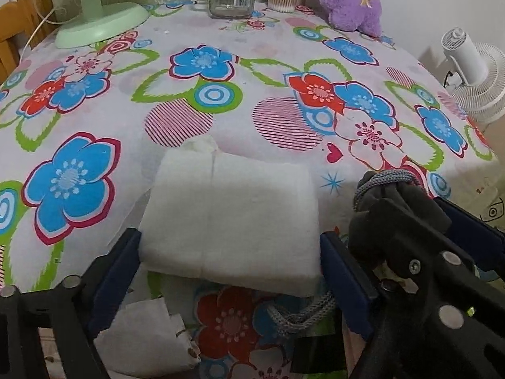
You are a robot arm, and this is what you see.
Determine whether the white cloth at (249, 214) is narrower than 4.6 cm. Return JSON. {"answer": false}
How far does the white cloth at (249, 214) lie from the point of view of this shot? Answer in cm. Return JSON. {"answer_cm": 10.9}
